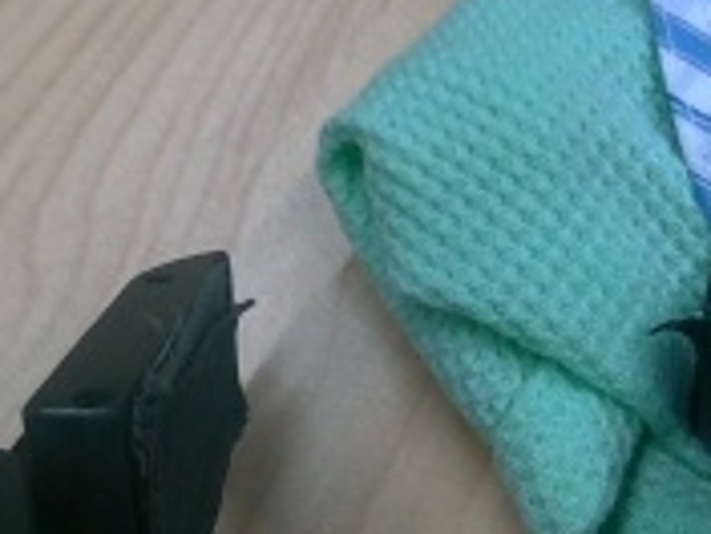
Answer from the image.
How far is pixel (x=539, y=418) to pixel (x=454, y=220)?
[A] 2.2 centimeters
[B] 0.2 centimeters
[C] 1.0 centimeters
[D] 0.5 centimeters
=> [A]
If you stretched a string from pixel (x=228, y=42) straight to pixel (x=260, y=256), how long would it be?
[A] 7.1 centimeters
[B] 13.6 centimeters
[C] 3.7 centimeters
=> [C]
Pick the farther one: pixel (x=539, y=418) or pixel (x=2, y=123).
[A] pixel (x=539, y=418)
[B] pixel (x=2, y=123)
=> [B]
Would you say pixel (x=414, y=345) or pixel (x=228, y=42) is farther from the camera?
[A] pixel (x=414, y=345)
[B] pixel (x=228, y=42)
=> [B]
